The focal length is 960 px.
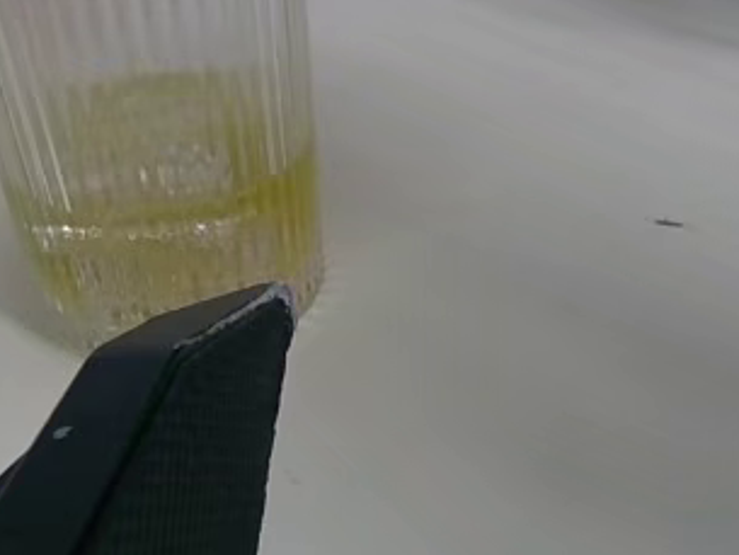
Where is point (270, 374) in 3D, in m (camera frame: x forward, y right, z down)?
(0.097, -0.009, 0.009)

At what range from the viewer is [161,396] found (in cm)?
7.4

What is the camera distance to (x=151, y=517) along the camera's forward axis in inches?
2.80

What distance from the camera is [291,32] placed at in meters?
0.196

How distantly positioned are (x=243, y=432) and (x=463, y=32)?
0.935 feet

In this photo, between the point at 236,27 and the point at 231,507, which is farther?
the point at 236,27

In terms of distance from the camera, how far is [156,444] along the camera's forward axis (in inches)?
2.84

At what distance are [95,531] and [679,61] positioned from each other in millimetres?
308

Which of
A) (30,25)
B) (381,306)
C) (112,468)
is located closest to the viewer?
(112,468)

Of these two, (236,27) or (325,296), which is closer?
(236,27)

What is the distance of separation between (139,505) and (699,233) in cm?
21.4

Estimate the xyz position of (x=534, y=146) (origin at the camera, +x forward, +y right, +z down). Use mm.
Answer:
(291, 51, -40)

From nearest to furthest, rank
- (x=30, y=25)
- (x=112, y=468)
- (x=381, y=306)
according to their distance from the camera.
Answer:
(x=112, y=468) → (x=30, y=25) → (x=381, y=306)

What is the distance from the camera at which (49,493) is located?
0.067 meters

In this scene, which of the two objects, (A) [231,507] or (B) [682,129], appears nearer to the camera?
(A) [231,507]

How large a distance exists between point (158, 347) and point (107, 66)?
113 millimetres

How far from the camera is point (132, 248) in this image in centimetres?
20.4

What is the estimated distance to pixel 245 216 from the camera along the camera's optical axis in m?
0.206

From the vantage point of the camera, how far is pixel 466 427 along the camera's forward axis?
0.209m

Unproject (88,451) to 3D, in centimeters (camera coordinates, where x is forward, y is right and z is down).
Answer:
(7.0, -1.9, 1.2)

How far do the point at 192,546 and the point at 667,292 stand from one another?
183mm

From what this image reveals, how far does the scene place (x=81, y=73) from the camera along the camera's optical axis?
0.181 m

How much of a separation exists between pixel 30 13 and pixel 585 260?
0.142 metres
